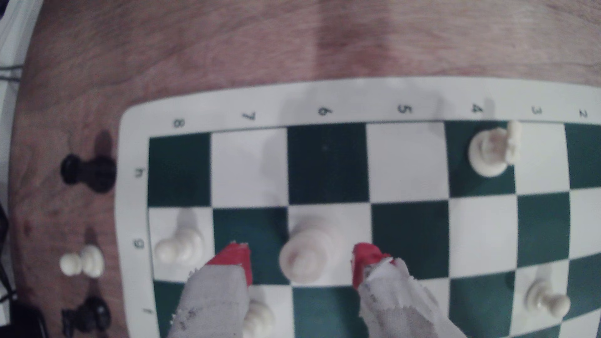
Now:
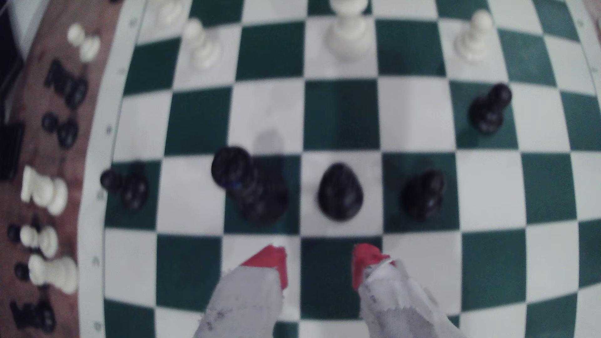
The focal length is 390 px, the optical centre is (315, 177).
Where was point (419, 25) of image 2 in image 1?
[500, 276]
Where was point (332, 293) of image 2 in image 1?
out of view
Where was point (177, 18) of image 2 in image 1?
[199, 252]
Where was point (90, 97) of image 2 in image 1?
[116, 322]
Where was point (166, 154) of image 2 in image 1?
out of view
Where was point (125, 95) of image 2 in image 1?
out of view
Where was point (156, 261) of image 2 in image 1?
out of view
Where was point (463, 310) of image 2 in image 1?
out of view
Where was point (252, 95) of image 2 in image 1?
out of view
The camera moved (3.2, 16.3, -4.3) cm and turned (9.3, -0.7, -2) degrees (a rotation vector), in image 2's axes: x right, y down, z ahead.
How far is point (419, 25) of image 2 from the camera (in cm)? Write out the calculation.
Match in image 1: (500, 276)
Lens distortion: too large to triangulate
Estimated depth ≈ 19.6 cm
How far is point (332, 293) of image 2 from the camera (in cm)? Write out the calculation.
Match in image 1: out of view, so can't triangulate
Estimated depth ≈ 16.8 cm
